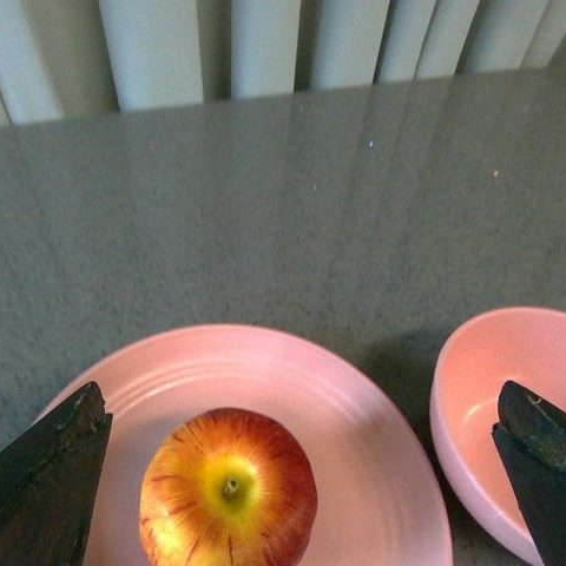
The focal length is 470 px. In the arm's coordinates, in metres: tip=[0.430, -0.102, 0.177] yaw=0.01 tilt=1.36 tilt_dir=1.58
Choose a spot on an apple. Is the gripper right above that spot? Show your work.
Apple: at (228, 494)
Spot straight below the gripper: (263, 538)
Error right in the picture ≈ -0.012 m
Error up in the picture ≈ 0.016 m
Picture right, in the arm's axes = (cos(yaw), sin(yaw)) = (cos(0.01), sin(0.01)) = (1.000, 0.010)
Picture up, in the arm's axes = (-sin(yaw), cos(yaw)) = (-0.010, 1.000)
Move = error right × picture right + error up × picture up = -0.012 × (1.000, 0.010) + 0.016 × (-0.010, 1.000) = (-0.012, 0.016) m
Goal = tip + move = (0.430, -0.102) + (-0.012, 0.016) = (0.418, -0.086) m
Length of the move = √((-0.012)² + 0.016²) = 0.02000 m
Lined up (within 0.02 m)? 0.02000 ≥ 0.02, so no
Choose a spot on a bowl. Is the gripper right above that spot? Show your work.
Bowl: at (565, 356)
Spot straight below the gripper: (263, 538)
Error right in the picture ≈ 0.169 m
Error up in the picture ≈ 0.106 m
Picture right, in the arm's axes = (cos(yaw), sin(yaw)) = (cos(0.01), sin(0.01)) = (1.000, 0.010)
Picture up, in the arm's axes = (-sin(yaw), cos(yaw)) = (-0.010, 1.000)
Move = error right × picture right + error up × picture up = 0.169 × (1.000, 0.010) + 0.106 × (-0.010, 1.000) = (0.168, 0.108) m
Goal = tip + move = (0.430, -0.102) + (0.168, 0.108) = (0.598, 0.006) m
Length of the move = √(0.168² + 0.108²) = 0.200 m
Lined up (within 0.02 m)? 0.200 ≥ 0.02, so no
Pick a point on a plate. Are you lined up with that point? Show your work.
Plate: at (382, 512)
Spot straight below the gripper: (263, 538)
Error right in the picture ≈ 0.061 m
Error up in the picture ≈ 0.033 m
Picture right, in the arm's axes = (cos(yaw), sin(yaw)) = (cos(0.01), sin(0.01)) = (1.000, 0.010)
Picture up, in the arm's axes = (-sin(yaw), cos(yaw)) = (-0.010, 1.000)
Move = error right × picture right + error up × picture up = 0.061 × (1.000, 0.010) + 0.033 × (-0.010, 1.000) = (0.061, 0.034) m
Goal = tip + move = (0.430, -0.102) + (0.061, 0.034) = (0.491, -0.068) m
Length of the move = √(0.061² + 0.034²) = 0.070 m
Lined up (within 0.02 m)? 0.070 ≥ 0.02, so no
